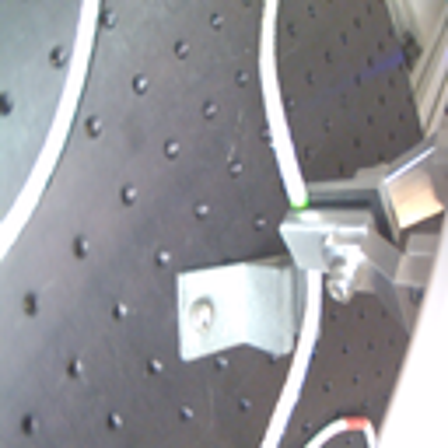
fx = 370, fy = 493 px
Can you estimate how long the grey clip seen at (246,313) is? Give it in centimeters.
4.8

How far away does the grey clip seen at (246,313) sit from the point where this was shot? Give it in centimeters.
17.5

